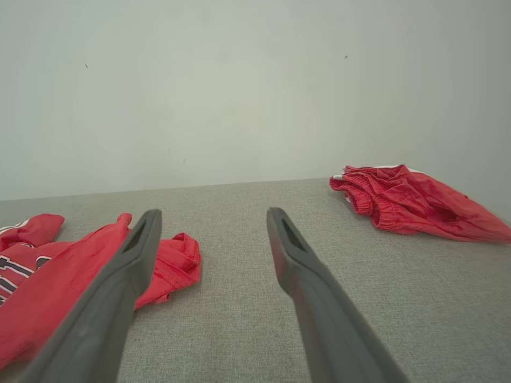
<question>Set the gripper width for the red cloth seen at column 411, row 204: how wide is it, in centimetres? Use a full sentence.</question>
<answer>The real width of the red cloth seen at column 411, row 204 is roughly 6.1cm.</answer>
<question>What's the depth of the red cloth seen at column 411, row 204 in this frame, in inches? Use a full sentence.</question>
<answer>The red cloth seen at column 411, row 204 has a depth from the camera of 11.8in.</answer>
